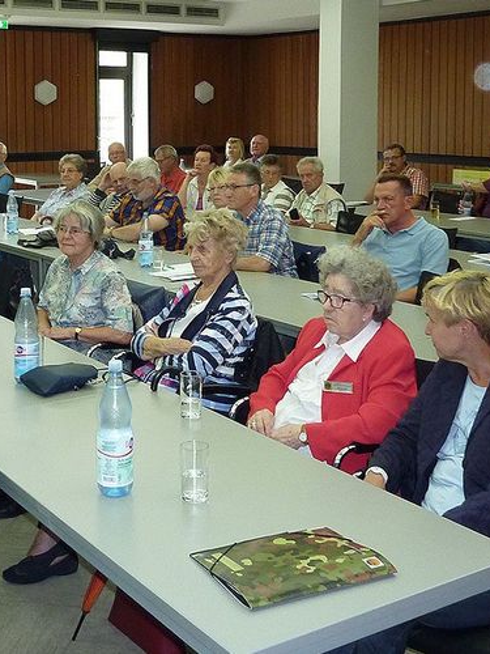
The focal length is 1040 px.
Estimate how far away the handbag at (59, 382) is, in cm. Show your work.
Edge pixels: (21, 384), (98, 368)
True size across the view ~ 27.2 cm
Apparent size = sqrt((98 - 21)**2 + (384 - 368)**2) = 79 px
Depth = focal length * true size / apparent size = 1040 * 27.2 / 79 = 358.1 cm
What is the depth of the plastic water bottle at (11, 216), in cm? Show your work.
Edge pixels: (10, 192), (10, 236)
True size across the view ~ 35.1 cm
Apparent size = 236 - 192 = 44 px
Depth = focal length * true size / apparent size = 1040 * 35.1 / 44 = 829.6 cm
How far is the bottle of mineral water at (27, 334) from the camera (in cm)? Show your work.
Edge pixels: (20, 289), (19, 381)
True size across the view ~ 33.0 cm
Apparent size = sqrt((20 - 19)**2 + (381 - 289)**2) = 92 px
Depth = focal length * true size / apparent size = 1040 * 33.0 / 92 = 373.0 cm
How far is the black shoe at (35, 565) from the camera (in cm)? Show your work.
Edge pixels: (8, 583), (76, 553)
True size across the view ~ 29.3 cm
Apparent size = sqrt((76 - 8)**2 + (583 - 553)**2) = 74 px
Depth = focal length * true size / apparent size = 1040 * 29.3 / 74 = 411.8 cm
